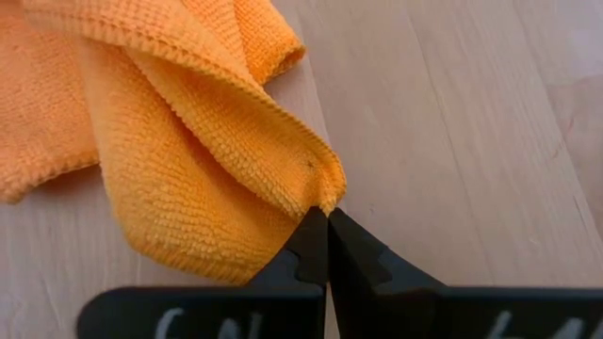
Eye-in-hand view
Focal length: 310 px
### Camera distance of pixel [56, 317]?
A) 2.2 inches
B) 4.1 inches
B

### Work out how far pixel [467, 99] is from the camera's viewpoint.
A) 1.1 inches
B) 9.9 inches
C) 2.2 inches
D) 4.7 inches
D

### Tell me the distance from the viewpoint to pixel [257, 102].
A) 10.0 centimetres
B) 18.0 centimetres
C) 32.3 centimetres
A

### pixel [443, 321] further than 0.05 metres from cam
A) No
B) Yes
A

